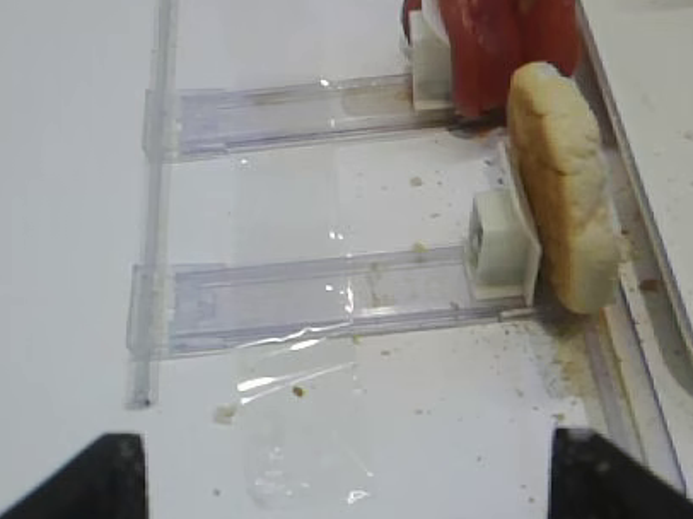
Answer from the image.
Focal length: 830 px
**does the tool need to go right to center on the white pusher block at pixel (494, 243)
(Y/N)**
Y

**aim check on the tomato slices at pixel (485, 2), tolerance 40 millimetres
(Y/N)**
N

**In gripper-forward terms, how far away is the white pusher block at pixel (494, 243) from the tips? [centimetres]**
17.4 centimetres forward.

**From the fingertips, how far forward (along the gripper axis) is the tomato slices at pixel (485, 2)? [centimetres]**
About 24.9 centimetres, forward only.

